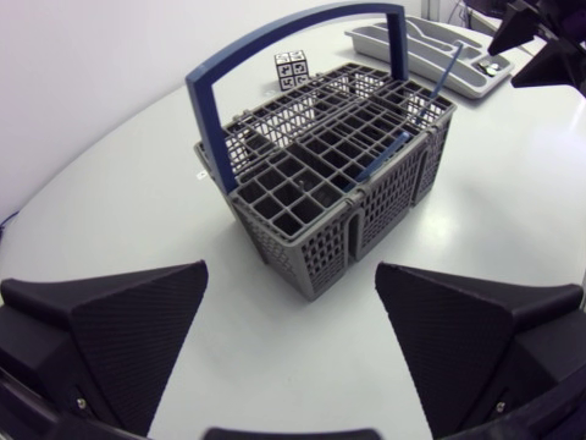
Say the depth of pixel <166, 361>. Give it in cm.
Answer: 7.1 centimetres.
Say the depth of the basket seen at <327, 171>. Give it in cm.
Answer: 20.7 centimetres.
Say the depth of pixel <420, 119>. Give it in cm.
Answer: 21.5 centimetres.
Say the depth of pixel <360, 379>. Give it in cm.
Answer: 21.1 centimetres.
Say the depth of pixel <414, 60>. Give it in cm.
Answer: 44.5 centimetres.
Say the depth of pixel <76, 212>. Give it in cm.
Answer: 40.8 centimetres.
